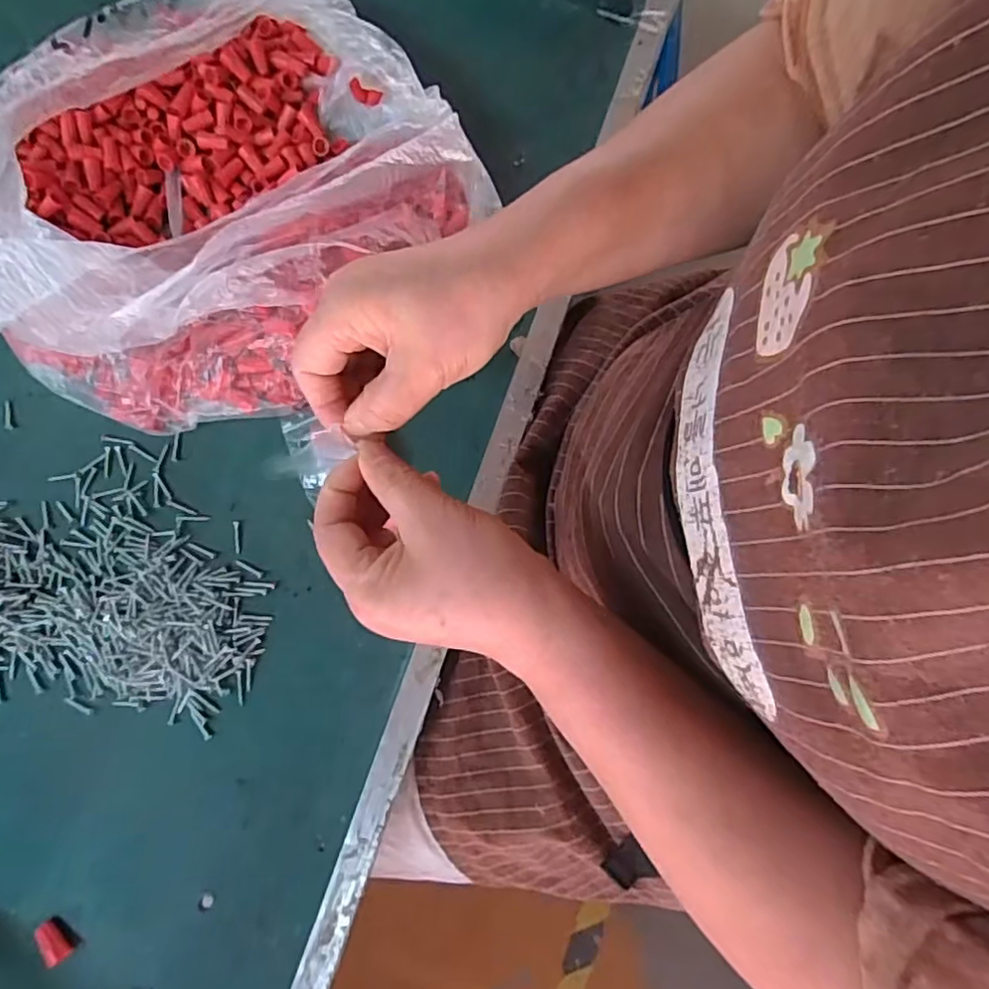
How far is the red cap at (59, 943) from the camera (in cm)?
36.0
